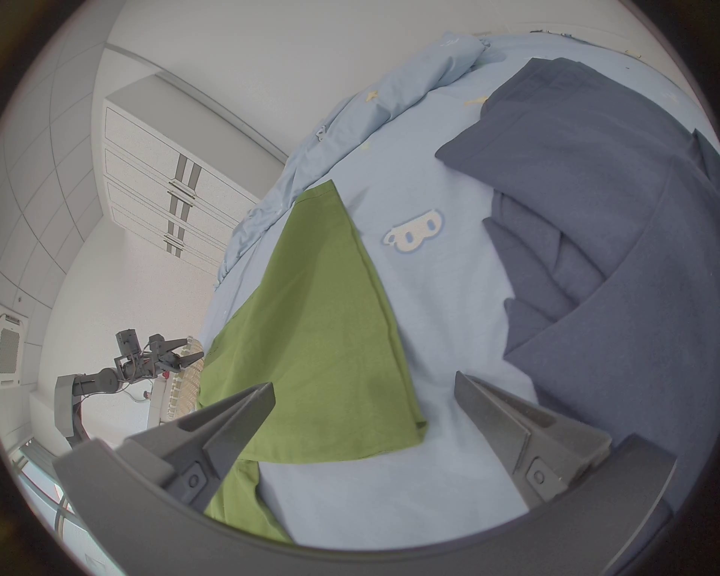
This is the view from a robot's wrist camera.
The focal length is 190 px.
From the viewpoint of this photo, the point at [201, 363] is 42.0 cm away.
The direct distance between the point at [393, 128] and the point at [201, 363] works out to 70.6 cm.
The point at [527, 286] lies at roughly 7.4 cm from the camera.
The estimated depth of the point at [398, 216] from the camera is 16.3 cm.
The point at [400, 156] lies at roughly 21.1 cm from the camera.
The depth of the point at [393, 128] is 28.6 cm.
